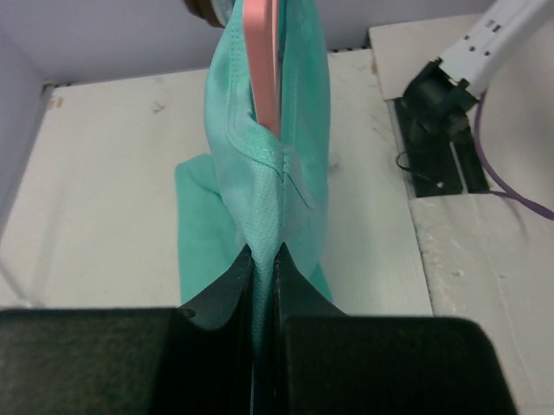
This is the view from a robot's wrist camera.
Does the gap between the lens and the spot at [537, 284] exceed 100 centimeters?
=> nope
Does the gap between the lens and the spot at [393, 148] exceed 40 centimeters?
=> yep
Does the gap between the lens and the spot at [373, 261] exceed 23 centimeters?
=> yep
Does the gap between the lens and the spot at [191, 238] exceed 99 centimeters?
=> nope
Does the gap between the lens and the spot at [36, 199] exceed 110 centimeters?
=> nope
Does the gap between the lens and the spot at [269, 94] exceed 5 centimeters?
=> yep
